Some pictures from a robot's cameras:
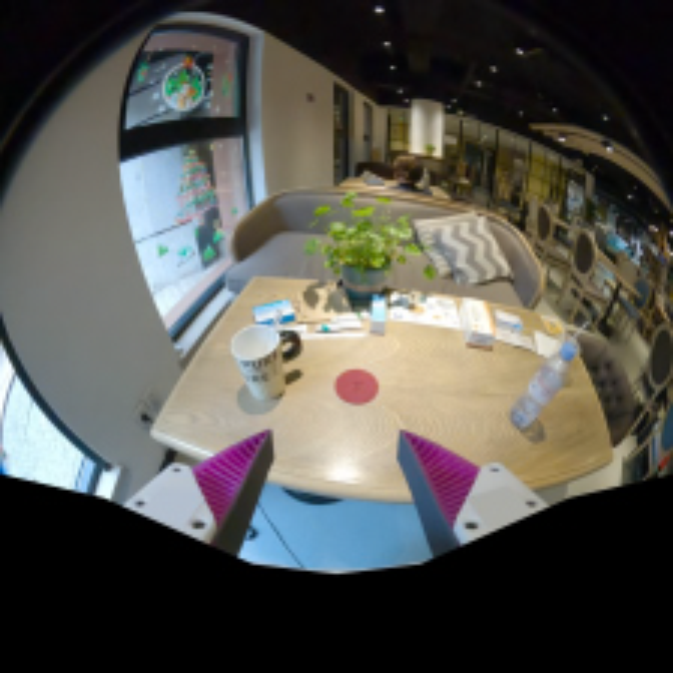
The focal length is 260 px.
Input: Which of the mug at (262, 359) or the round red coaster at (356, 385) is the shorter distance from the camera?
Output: mug
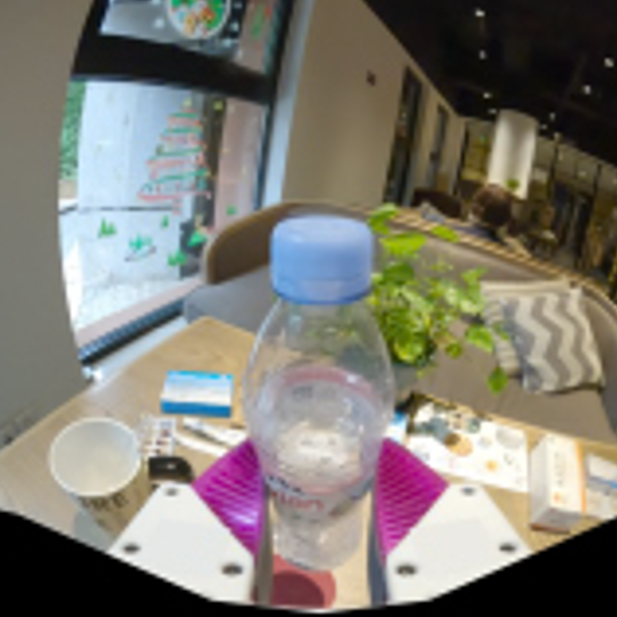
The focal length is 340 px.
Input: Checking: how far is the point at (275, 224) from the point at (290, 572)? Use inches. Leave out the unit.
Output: 55.2
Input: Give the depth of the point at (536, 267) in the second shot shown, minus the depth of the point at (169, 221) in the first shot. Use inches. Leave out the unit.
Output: 6.8
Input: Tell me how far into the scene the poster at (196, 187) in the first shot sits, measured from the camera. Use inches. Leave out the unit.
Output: 45.6
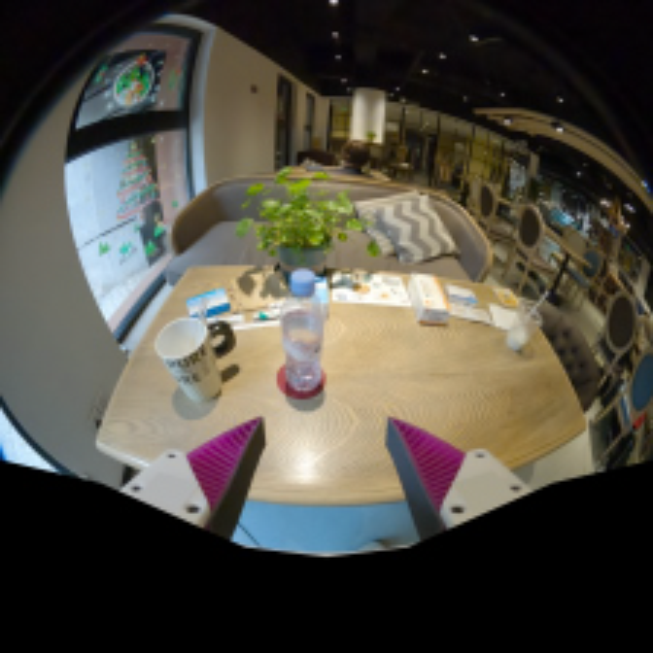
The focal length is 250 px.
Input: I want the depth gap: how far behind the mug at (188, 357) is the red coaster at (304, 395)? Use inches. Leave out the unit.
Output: 4.4
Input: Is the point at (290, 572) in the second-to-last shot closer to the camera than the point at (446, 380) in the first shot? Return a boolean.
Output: true
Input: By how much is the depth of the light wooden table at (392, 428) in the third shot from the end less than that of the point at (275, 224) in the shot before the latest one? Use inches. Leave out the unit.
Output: 41.0
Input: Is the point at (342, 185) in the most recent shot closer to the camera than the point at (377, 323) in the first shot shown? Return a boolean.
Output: false
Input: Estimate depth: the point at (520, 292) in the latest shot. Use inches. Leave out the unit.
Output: 84.2
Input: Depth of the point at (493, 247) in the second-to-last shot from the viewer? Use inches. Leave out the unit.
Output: 51.4
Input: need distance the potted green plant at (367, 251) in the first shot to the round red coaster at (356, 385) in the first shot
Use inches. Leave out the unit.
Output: 13.3
